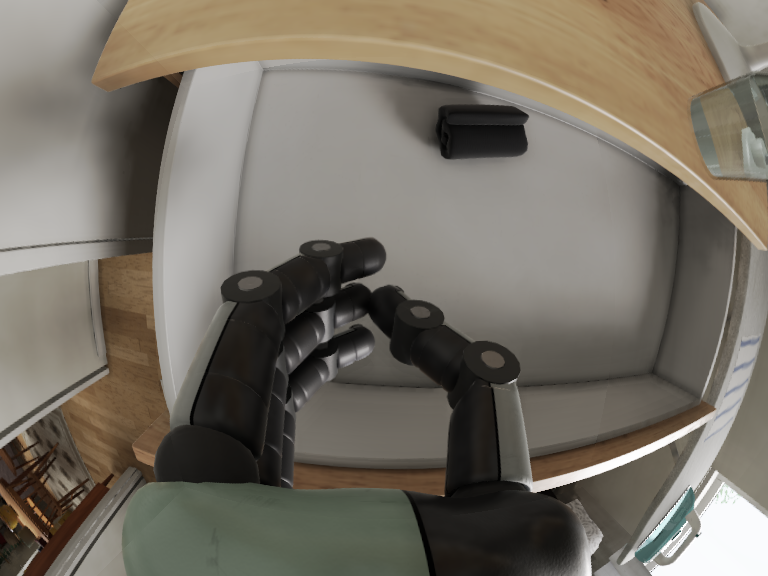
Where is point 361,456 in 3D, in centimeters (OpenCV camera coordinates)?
(-1.7, 13.1, 20.2)

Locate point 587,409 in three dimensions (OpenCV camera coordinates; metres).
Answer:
(0.247, 0.148, 0.276)

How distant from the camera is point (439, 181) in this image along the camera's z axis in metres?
0.292

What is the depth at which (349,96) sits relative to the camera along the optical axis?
0.269 meters

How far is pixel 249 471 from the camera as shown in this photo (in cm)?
3.7

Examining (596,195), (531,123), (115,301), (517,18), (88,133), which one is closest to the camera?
(517,18)

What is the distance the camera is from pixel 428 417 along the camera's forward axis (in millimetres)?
267

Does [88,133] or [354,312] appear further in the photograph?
[88,133]

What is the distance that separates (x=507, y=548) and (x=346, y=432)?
0.231m

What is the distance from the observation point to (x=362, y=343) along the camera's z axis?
135 millimetres

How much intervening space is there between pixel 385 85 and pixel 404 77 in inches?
0.97

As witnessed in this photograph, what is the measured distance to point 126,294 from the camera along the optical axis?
998 mm

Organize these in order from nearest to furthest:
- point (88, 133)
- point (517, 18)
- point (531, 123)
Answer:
point (517, 18) → point (88, 133) → point (531, 123)

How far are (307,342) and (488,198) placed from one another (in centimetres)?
27.1

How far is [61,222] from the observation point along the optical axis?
0.141 m

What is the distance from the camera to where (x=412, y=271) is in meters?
0.306

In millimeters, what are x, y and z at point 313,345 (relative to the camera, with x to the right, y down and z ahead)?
(-26, 21, 105)

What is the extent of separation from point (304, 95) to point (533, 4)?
0.799ft

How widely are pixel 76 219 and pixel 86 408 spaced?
2.028 meters

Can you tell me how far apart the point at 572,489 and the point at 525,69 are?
195.7 cm

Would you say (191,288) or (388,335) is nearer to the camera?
(388,335)

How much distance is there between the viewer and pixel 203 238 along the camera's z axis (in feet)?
0.719

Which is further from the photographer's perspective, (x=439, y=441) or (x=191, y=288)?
(x=439, y=441)
